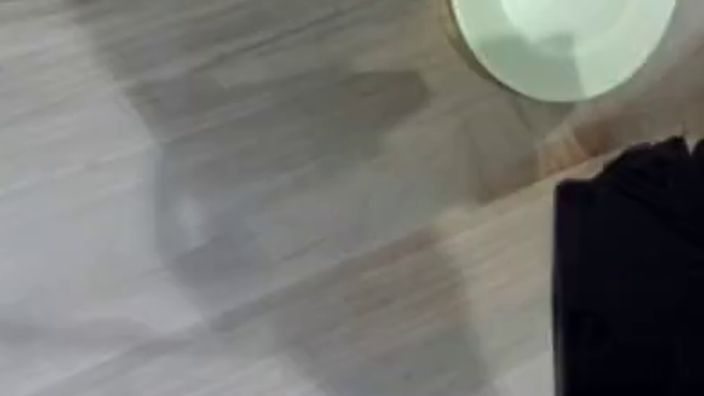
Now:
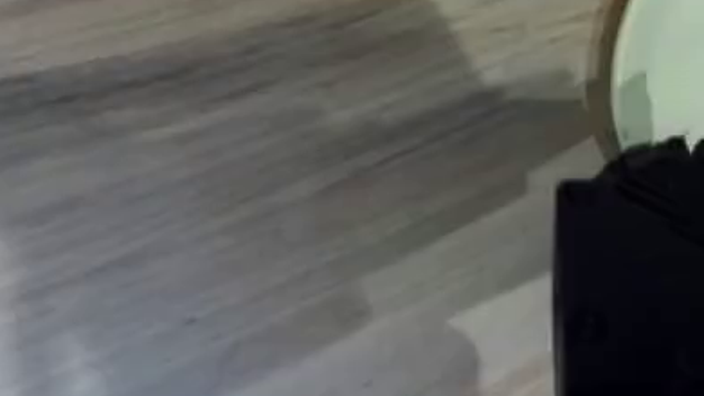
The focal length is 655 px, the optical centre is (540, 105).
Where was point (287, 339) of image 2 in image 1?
[175, 189]
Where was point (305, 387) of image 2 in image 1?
[196, 230]
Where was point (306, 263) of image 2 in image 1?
[184, 129]
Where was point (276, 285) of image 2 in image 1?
[160, 144]
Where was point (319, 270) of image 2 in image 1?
[196, 135]
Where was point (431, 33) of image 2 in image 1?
out of view
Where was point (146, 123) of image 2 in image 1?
[39, 11]
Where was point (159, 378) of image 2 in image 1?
[72, 208]
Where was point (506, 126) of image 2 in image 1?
[355, 26]
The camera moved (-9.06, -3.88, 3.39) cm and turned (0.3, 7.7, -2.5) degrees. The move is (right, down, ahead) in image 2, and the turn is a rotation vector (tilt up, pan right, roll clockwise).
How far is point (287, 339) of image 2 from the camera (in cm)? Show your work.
In image 1: (175, 189)
Lens distortion: small
Corrected for the turn = (175, 189) rotated by (-0.3, -7.7, 2.5) degrees = (45, 181)
Parallax in x = 45 − 287 = -242 px
Pixels from centre = 45 − 540 = -495 px
Depth = (focal length × move right − pixels from centre × move ahead) ÷ parallax = (655 × (-9.06) − (-495) × 3.39) ÷ (-242) = (-5934.3 − (-1678.05)) ÷ (-242) = -4256.25 ÷ (-242) = 17.6 cm
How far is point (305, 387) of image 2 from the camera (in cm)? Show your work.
In image 1: (196, 230)
Lens distortion: small
Corrected for the turn = (196, 230) rotated by (-0.3, -7.7, 2.5) degrees = (68, 226)
Parallax in x = 68 − 305 = -237 px
Pixels from centre = 68 − 540 = -472 px
Depth = (focal length × move right − pixels from centre × move ahead) ÷ parallax = (655 × (-9.06) − (-472) × 3.39) ÷ (-237) = (-5934.3 − (-1600.08)) ÷ (-237) = -4334.22 ÷ (-237) = 18.3 cm
